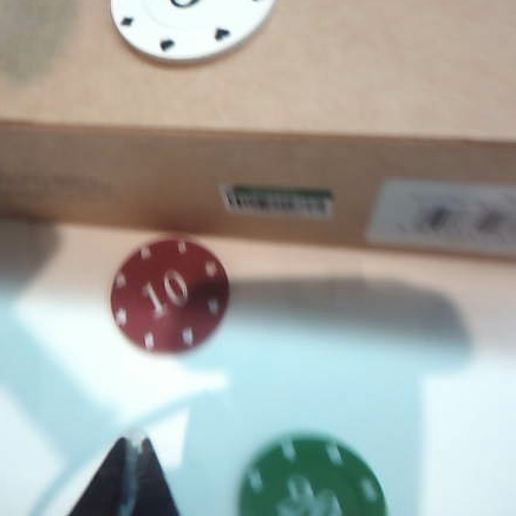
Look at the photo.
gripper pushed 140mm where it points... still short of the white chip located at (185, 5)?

No.

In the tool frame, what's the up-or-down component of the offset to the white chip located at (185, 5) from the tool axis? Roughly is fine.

Just 62mm up.

